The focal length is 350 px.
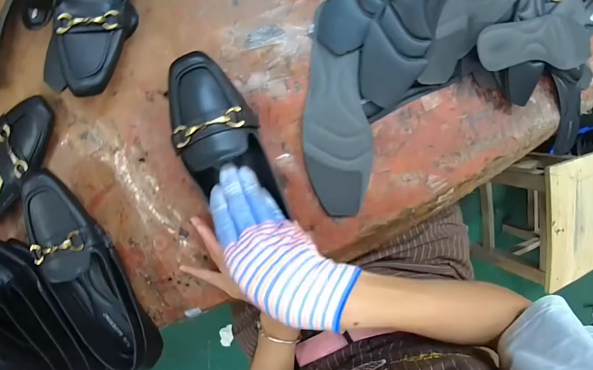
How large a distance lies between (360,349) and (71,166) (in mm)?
408

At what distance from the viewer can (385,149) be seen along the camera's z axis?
389mm

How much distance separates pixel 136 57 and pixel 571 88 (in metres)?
0.597

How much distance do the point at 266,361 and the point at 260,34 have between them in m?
0.382

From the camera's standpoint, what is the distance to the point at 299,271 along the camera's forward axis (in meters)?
0.273

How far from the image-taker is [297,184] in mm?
383

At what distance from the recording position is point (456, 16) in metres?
0.325

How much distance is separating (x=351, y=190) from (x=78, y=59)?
0.336 m

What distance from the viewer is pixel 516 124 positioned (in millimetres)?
393

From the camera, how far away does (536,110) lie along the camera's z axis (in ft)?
1.296

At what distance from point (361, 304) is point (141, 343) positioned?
9.89 inches

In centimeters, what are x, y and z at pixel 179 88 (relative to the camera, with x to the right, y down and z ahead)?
(-11.7, -9.5, 32.2)

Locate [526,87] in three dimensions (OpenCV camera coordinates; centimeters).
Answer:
(29.3, -12.2, 35.7)

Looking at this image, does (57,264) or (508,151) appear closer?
(57,264)

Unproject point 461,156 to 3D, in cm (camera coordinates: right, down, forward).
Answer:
(20.2, -3.4, 39.0)

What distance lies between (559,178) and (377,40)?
0.605 m

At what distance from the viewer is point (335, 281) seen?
0.267m

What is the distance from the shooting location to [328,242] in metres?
0.396

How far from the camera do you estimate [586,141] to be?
92.0cm
